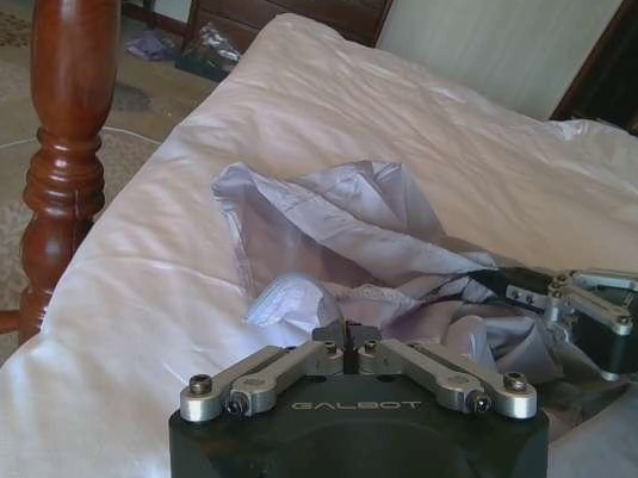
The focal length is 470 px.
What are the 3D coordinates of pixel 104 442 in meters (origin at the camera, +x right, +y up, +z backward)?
(-0.098, -0.093, -0.216)

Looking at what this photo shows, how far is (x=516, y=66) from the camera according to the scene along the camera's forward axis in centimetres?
349.0

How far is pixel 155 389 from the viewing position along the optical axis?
247 millimetres

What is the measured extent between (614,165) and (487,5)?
7.795ft

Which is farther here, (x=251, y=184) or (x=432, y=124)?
(x=432, y=124)

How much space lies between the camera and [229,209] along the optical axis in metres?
0.40

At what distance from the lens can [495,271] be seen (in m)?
0.35

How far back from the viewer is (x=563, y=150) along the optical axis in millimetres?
1341

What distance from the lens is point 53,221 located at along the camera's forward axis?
644mm

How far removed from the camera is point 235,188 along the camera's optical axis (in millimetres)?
418

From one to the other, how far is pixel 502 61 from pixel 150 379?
3807mm

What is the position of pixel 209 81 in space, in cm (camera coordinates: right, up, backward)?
(-64.1, 92.2, -271.7)

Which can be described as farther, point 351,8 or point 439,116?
point 351,8

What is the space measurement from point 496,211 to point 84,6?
1.950 ft

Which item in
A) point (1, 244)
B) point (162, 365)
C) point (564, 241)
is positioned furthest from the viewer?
point (1, 244)

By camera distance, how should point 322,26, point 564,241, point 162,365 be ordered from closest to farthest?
point 162,365
point 564,241
point 322,26

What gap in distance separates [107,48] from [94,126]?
0.10 metres

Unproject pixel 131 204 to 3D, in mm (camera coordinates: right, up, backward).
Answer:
(-158, 29, -395)

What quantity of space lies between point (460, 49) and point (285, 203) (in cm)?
350.1

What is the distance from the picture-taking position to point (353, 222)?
385mm

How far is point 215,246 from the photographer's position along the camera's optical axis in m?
0.36

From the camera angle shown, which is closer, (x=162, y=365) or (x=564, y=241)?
(x=162, y=365)

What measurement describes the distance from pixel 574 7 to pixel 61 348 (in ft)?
13.05
